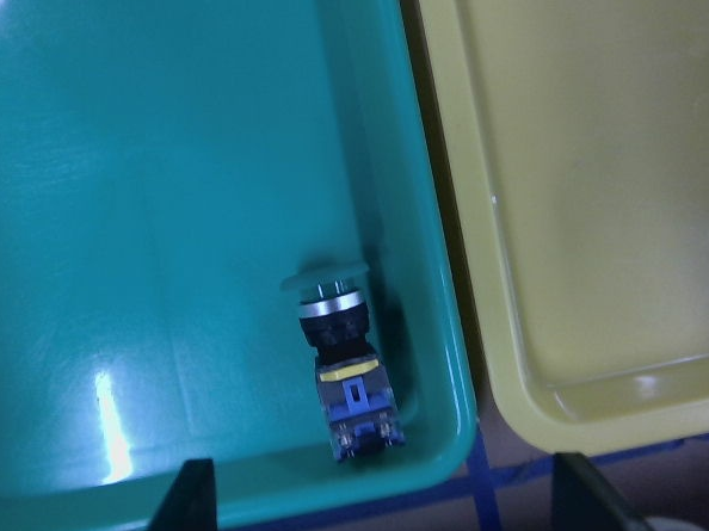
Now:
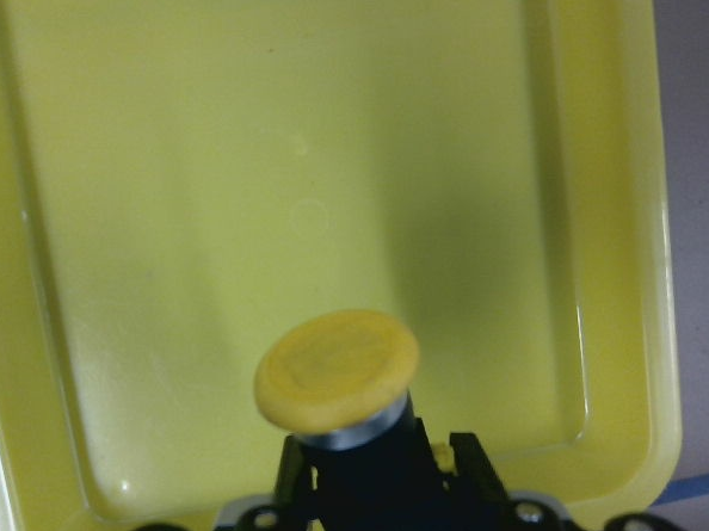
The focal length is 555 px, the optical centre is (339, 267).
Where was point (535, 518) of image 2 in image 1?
on the gripper
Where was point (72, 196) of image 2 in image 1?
[514, 94]
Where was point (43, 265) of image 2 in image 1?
[493, 153]
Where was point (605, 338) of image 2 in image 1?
out of view
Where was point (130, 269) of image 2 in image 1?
[563, 155]
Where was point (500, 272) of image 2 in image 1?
out of view
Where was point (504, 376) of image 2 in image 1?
out of view
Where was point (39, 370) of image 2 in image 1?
[501, 240]
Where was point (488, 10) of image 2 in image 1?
out of view
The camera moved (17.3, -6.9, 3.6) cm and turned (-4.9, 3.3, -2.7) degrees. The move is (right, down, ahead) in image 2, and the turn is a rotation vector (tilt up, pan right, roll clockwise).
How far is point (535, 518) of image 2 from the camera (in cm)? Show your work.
Same point in image 1: it moves with the camera, so can't triangulate
Depth by eye ≈ 10.9 cm
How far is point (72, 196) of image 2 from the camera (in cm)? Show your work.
Same point in image 1: (514, 94)
Lens distortion: small
With the camera's turn undone = (514, 94) rotated by (4.9, -3.3, 2.7) degrees = (493, 52)
Disparity in x = 493 - 72 = 421 px
Pixels from centre = 493 - 339 = 154 px
Depth = (focal length × move right - pixels from centre × move ahead) / disparity = (555 × 17.3 - 154 × 3.6) / 421 = (9601.5 - 554.4) / 421 = 9047.1 / 421 = 21.5 cm
